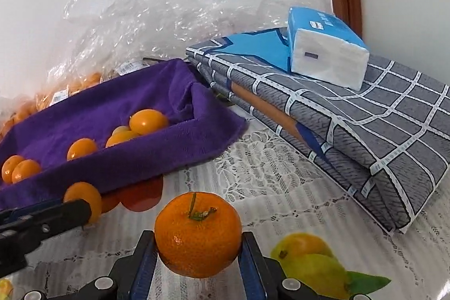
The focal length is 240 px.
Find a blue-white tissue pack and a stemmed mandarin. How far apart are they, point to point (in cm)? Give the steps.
Blue-white tissue pack: pixel (323, 46), depth ≈ 20.3 cm
Stemmed mandarin: pixel (198, 241), depth ≈ 9.8 cm
Offset in the image plane ≈ 20.9 cm
Depth offset = 20.3 − 9.8 = 10.5 cm
Straight-line distance = √(offset in the image plane² + depth offset²) = √(20.9² + 10.5²) = 23.4 cm
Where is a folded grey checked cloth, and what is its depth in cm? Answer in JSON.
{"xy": [370, 129], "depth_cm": 15.2}
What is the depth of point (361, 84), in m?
0.22
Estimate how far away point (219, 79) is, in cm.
26.3
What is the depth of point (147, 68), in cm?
34.1
